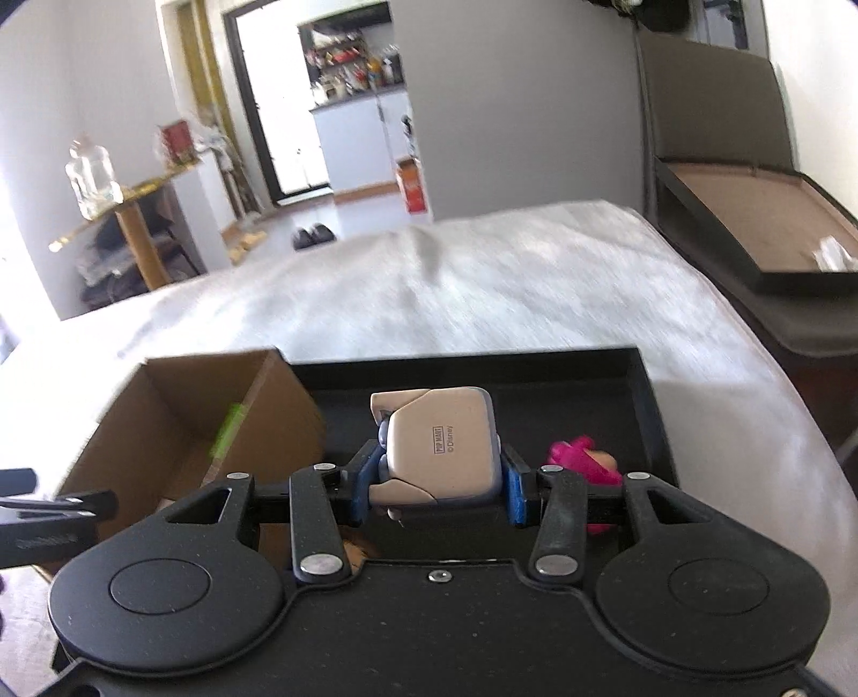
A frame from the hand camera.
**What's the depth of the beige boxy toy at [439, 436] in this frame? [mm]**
110 mm

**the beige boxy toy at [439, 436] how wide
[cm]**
3.1 cm

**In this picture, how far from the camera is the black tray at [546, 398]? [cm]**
28.1 cm

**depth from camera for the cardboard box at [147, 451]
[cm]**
24.3 cm

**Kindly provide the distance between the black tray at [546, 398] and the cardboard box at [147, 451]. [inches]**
12.2 in

